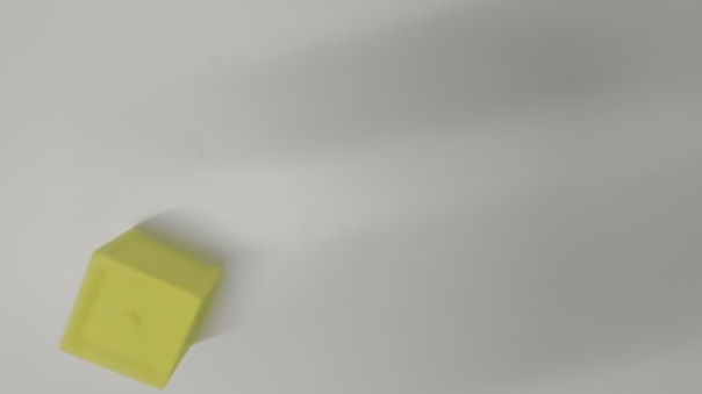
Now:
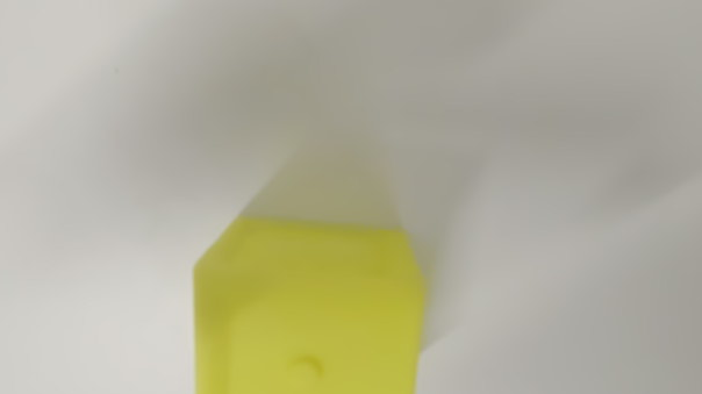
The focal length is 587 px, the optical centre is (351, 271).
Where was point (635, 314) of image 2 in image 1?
[330, 357]
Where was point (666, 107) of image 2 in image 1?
[371, 257]
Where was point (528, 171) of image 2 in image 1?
[295, 263]
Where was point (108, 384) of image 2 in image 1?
[24, 293]
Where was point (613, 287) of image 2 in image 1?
[322, 338]
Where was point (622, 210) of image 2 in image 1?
[337, 300]
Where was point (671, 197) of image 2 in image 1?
[363, 302]
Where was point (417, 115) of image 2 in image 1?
[247, 214]
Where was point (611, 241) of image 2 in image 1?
[328, 314]
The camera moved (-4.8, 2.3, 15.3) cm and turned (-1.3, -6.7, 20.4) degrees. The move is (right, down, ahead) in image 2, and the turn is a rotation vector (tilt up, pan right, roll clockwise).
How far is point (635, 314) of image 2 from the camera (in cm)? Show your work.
Same point in image 1: (330, 357)
Lens distortion: small
Without the rotation = (330, 357) rotated by (1.3, 6.7, -20.4) degrees = (426, 334)
Disparity in x = 426 - 635 = -209 px
Pixels from centre = 426 - 351 = 75 px
Depth = (focal length × move right - pixels from centre × move ahead) / disparity = (587 × (-4.8) - 75 × 15.3) / (-209) = (-2817.6 - 1147.5) / (-209) = -3965.1 / (-209) = 19.0 cm
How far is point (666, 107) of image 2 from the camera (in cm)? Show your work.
Same point in image 1: (371, 257)
Lens distortion: small
Without the rotation = (371, 257) rotated by (1.3, 6.7, -20.4) degrees = (430, 225)
Disparity in x = 430 - 666 = -236 px
Pixels from centre = 430 - 351 = 79 px
Depth = (focal length × move right - pixels from centre × move ahead) / disparity = (587 × (-4.8) - 79 × 15.3) / (-236) = (-2817.6 - 1208.7) / (-236) = -4026.3 / (-236) = 17.1 cm
